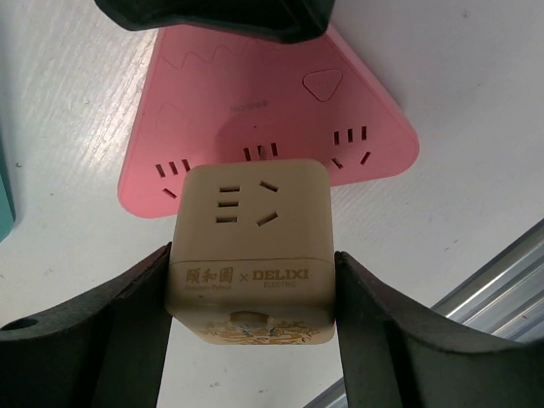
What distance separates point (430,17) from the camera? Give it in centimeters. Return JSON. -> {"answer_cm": 18.1}
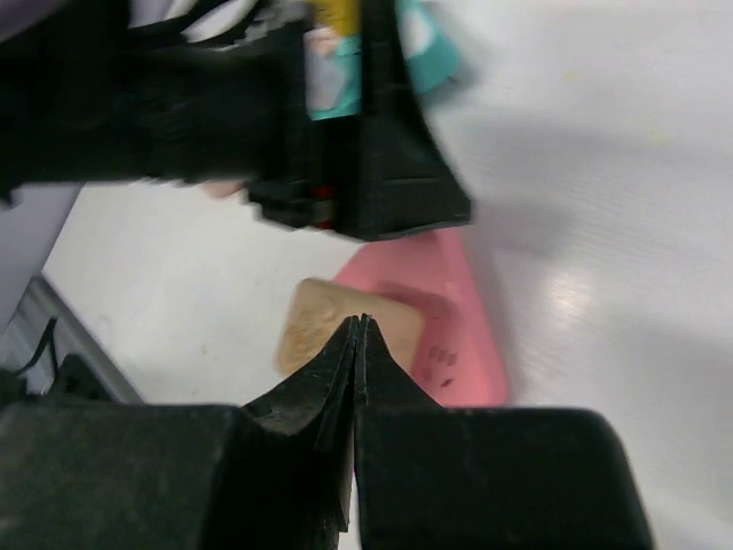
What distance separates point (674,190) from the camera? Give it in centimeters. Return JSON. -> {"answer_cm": 24.9}
